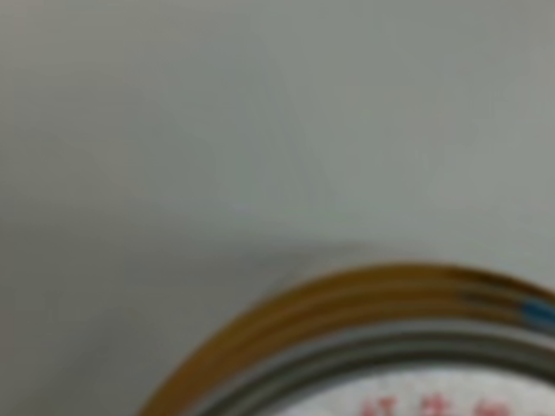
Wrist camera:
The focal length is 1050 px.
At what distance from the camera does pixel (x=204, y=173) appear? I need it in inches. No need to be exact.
Roughly 6 in from the viewpoint.
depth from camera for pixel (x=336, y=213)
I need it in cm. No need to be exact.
Looks like 16 cm.
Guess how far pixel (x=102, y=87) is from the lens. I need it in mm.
159 mm, roughly.
